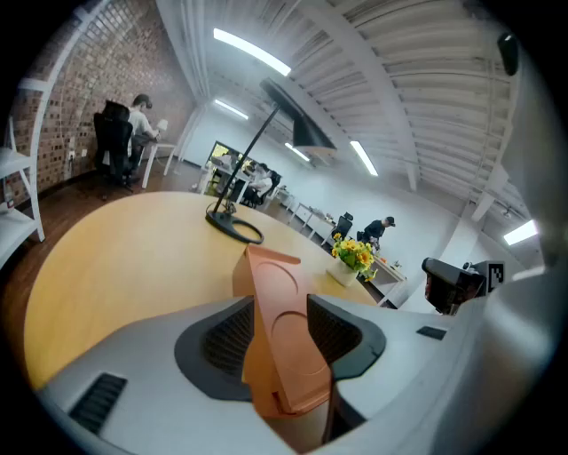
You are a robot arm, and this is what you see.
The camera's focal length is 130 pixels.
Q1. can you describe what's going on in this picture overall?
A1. a gripper is holding a copper-coloured object over a round wooden table, with a black desk lamp and a pot of yellow flowers nearby. behind it is a bright, open workspace with a brick wall, a white beamed ceiling and strip lights. a few people are busy at desks and tables in the background.

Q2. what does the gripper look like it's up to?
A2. gripping a copper-coloured object

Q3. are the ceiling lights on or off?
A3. the ceiling lights are on.

Q4. Is the surface at 276,272 in front of the point at 270,284, as seen from the camera?
A4. No.

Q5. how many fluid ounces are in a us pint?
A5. 16 fluid ounces

Q6. From this vantage point, how far off is the surface at 222,167 (centimetres)? A rough figure will do.
A6. 198 centimetres.

